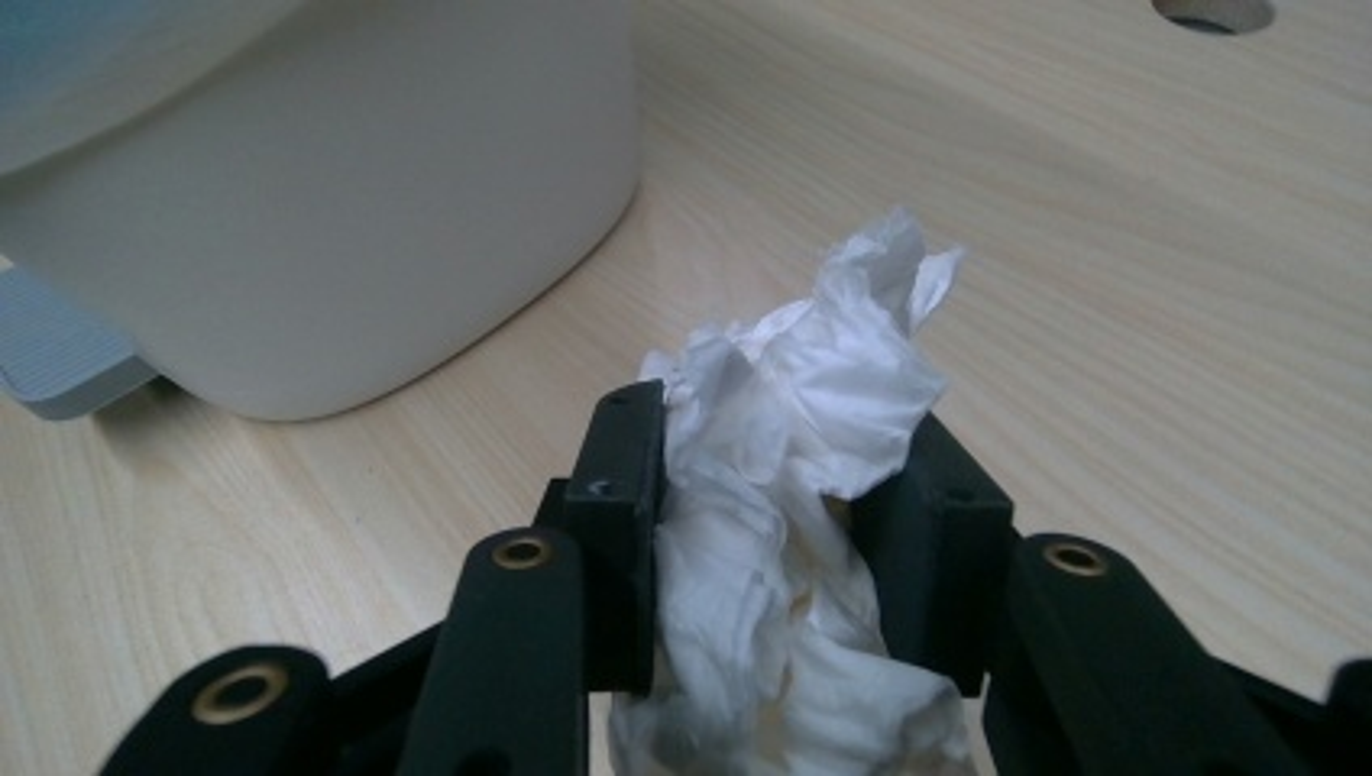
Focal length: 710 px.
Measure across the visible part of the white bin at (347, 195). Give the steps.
Real size ~ 16.2 cm
Edge pixels: (118, 326), (632, 39)
Size in the image = sqrt((632 - 118)**2 + (326 - 39)**2) = 589 px
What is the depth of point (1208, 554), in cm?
17.9
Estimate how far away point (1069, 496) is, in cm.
19.0
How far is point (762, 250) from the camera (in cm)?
24.8
